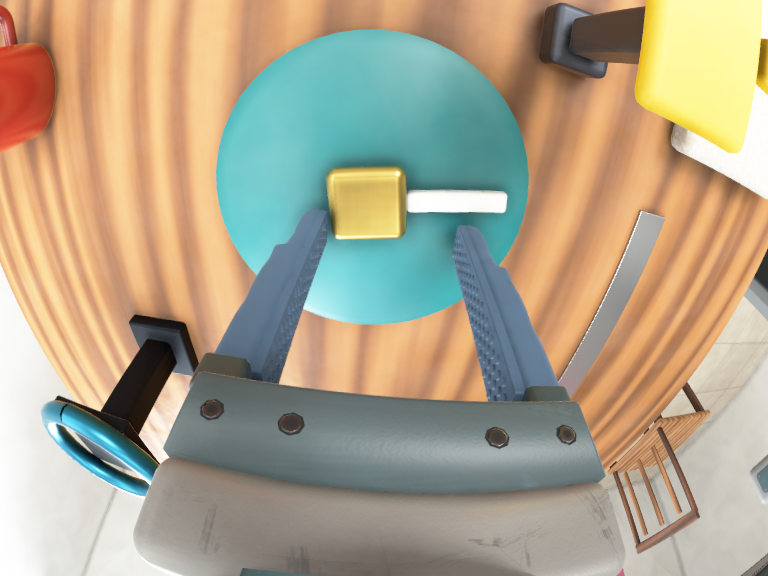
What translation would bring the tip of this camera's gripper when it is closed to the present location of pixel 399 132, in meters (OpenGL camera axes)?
(0.003, 0.042, 0.022)

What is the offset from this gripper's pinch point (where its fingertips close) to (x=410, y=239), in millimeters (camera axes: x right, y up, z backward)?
(10, -2, -7)

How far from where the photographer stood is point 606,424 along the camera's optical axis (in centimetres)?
34.5

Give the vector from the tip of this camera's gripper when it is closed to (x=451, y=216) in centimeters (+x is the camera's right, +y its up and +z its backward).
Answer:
(2.9, 0.8, 0.0)

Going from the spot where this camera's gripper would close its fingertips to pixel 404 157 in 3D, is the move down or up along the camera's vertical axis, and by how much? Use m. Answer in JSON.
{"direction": "up", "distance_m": 0.032}

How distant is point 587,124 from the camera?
16.9 centimetres

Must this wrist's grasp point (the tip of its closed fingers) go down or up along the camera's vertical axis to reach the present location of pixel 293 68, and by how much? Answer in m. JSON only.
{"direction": "up", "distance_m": 0.068}

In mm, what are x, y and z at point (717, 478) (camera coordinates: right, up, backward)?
(3067, -1752, -1807)

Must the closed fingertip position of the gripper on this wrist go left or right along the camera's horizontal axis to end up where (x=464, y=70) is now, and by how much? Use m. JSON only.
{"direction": "right", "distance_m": 0.031}

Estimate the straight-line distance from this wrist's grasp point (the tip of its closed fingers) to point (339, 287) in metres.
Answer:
0.046

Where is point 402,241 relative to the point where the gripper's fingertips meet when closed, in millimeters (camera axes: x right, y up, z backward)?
(6, -3, -8)

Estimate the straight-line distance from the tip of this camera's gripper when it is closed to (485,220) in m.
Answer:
0.047

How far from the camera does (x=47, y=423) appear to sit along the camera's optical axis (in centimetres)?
14.7

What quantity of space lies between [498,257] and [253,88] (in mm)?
149

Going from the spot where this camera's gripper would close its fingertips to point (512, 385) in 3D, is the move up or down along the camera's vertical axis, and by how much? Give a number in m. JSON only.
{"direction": "down", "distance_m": 0.051}

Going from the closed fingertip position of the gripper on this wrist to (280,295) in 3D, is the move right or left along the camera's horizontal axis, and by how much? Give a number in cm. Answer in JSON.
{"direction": "left", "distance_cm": 3.5}

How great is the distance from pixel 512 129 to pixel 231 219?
0.146 meters

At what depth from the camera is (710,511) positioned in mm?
1733

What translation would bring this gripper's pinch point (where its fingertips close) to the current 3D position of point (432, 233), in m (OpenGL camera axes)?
(0.020, 0.001, -0.005)

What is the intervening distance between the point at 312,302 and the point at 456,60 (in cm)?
14.7
